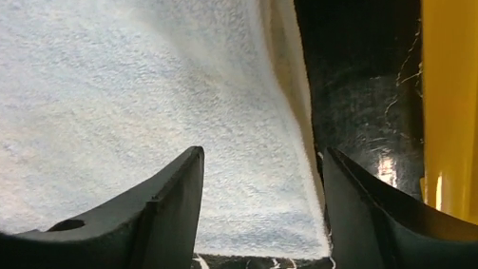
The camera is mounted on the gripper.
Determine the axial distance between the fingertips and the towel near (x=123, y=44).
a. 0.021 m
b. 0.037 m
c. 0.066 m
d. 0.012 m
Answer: b
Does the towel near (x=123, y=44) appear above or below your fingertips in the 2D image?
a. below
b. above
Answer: b
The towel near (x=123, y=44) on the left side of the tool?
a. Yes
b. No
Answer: a
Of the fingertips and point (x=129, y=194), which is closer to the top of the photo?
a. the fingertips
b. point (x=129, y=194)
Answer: a
